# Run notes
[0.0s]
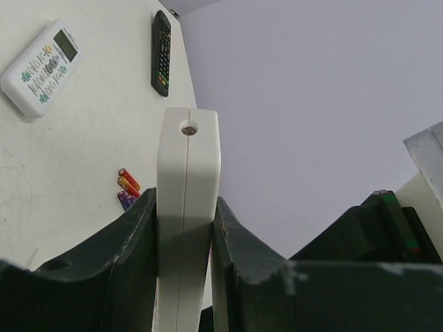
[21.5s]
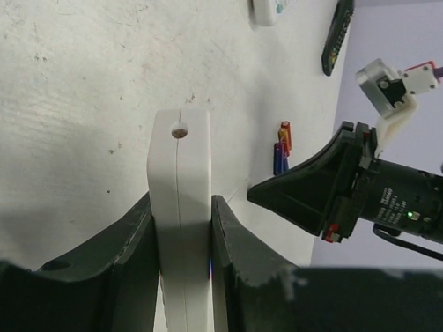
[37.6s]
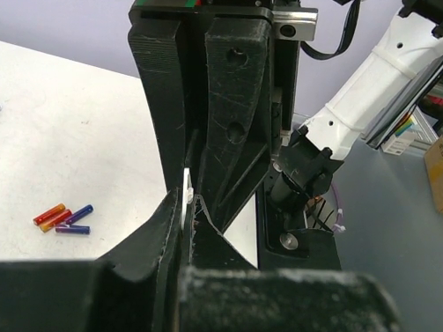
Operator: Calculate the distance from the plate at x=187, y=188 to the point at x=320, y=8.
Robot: About 63.0 centimeters.
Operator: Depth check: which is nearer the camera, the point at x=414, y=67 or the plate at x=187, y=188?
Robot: The plate at x=187, y=188.
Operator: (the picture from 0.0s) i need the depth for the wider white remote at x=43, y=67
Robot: About 32.7 centimeters.
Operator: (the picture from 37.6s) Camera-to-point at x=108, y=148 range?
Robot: About 57.3 centimeters.
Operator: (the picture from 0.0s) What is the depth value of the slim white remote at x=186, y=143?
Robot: About 10.8 centimeters.
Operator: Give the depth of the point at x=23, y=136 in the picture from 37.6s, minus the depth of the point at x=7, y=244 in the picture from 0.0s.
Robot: 25.8 centimeters.
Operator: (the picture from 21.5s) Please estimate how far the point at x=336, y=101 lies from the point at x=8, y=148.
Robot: About 77.4 centimeters.
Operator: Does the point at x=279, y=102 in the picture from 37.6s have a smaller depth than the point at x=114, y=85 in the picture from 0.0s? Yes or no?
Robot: Yes.
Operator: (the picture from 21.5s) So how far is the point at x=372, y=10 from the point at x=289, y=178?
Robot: About 72.8 centimeters.
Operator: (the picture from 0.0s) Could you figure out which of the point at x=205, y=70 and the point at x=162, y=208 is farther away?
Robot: The point at x=205, y=70.
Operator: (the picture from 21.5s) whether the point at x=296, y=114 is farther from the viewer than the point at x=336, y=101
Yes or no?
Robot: No.
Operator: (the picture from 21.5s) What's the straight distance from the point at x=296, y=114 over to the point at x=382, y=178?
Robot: About 22.6 centimeters.
